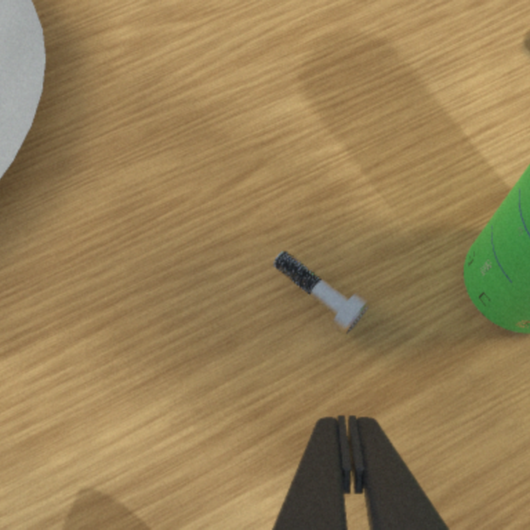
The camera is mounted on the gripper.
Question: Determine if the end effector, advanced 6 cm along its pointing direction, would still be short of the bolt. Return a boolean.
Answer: true

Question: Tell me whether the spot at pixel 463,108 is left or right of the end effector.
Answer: right

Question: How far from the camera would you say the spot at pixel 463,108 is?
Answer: ~26.0 cm

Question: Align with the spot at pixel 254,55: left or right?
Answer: left

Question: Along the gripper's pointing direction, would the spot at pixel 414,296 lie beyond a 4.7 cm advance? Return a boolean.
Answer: true

